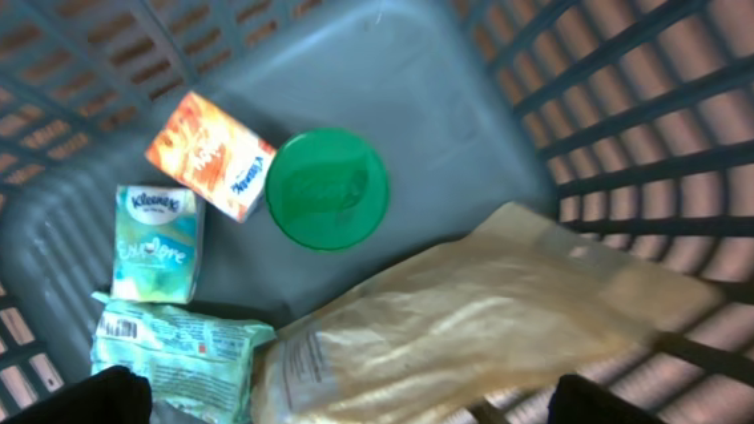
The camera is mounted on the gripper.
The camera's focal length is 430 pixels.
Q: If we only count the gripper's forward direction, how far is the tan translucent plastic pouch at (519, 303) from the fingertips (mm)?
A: 105 millimeters.
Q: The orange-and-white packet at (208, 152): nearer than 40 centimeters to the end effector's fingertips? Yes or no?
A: Yes.
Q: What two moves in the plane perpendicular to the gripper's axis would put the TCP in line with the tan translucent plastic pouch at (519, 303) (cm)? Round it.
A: 9 centimeters to the right / 5 centimeters down.
